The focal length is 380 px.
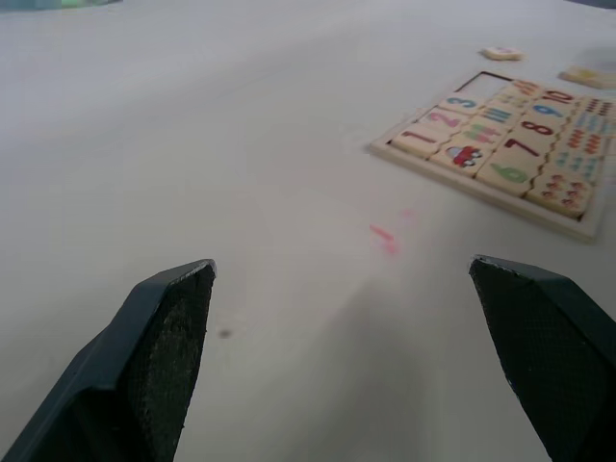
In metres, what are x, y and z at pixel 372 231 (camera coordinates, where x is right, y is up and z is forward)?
(0.030, 0.000, 0.184)

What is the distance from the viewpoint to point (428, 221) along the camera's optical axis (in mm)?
193

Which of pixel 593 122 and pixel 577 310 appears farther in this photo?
pixel 593 122

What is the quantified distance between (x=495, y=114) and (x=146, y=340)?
29.4cm

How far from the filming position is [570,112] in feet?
0.951

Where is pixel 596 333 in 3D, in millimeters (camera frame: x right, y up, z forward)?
(48, -17, 62)

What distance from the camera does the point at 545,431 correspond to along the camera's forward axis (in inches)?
2.83

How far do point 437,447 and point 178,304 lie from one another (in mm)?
88

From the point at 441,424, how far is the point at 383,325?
40mm

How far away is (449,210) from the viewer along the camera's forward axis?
200 mm

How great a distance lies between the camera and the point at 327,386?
4.94 inches

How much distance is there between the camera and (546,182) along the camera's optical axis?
8.49 inches

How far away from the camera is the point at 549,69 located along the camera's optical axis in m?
0.376

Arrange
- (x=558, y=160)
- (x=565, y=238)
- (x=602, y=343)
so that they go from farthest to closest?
(x=558, y=160) > (x=565, y=238) > (x=602, y=343)

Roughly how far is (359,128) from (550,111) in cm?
15.8

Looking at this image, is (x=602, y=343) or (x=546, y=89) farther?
(x=546, y=89)

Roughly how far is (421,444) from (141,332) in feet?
0.302

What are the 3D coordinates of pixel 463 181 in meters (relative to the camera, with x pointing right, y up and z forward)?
(0.088, 0.029, 0.216)

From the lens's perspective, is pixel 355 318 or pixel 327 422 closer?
pixel 327 422

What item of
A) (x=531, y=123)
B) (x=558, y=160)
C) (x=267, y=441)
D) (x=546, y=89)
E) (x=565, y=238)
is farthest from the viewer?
(x=546, y=89)

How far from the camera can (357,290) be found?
157 mm

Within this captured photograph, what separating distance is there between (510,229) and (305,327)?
12.2cm

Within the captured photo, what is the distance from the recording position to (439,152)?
23.2 centimetres
